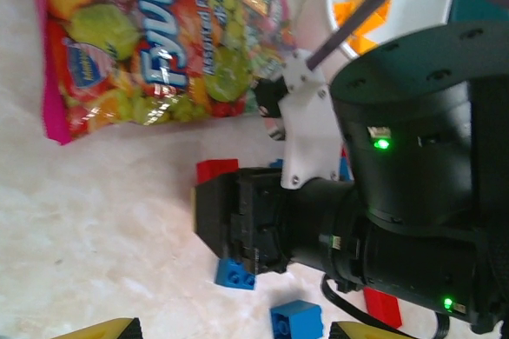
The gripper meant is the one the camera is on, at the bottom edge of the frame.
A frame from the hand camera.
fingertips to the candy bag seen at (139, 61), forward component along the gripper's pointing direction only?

approx. 19.1 cm

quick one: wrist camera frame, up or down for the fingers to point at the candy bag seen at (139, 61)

up

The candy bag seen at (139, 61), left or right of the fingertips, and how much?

left 6.8 cm

